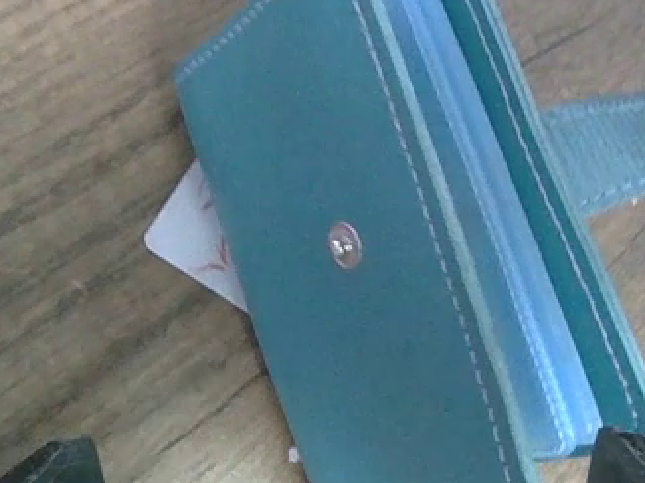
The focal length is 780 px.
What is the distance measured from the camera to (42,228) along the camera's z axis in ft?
0.561

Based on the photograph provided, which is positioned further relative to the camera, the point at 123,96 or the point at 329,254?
the point at 123,96

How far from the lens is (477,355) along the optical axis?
119mm

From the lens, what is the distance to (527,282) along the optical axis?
13.2 centimetres

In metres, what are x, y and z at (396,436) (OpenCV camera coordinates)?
(0.014, 0.035, 0.143)

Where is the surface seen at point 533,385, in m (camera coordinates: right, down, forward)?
(0.036, 0.024, 0.132)

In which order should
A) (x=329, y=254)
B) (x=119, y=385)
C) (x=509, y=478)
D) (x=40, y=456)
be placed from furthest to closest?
(x=119, y=385), (x=329, y=254), (x=509, y=478), (x=40, y=456)

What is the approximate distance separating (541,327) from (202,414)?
0.263 ft

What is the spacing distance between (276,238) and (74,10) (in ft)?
0.255

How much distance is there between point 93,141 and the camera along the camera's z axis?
179 mm

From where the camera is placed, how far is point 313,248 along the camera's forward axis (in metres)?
0.149

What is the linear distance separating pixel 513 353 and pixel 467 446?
1.8 centimetres

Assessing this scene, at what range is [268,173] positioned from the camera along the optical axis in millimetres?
156

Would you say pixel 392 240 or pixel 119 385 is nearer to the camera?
pixel 392 240

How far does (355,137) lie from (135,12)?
0.087 m

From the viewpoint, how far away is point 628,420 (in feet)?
0.425

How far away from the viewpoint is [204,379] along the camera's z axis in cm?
17.7

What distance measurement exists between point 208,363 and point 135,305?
0.068ft

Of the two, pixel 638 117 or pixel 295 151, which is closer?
pixel 638 117

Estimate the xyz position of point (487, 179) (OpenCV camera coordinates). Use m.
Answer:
(0.029, -0.011, 0.133)

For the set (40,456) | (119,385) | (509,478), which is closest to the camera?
(40,456)

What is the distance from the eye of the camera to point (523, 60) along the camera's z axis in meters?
0.228
